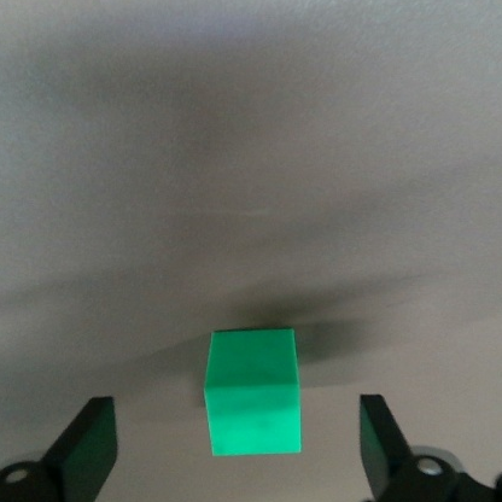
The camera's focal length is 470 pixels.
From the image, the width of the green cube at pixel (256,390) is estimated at 0.035 m.
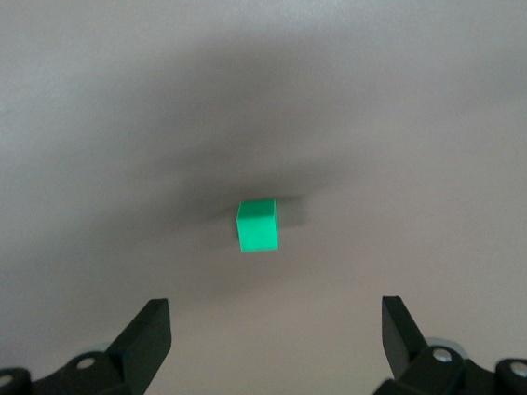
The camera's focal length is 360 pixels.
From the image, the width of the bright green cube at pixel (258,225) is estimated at 0.038 m.
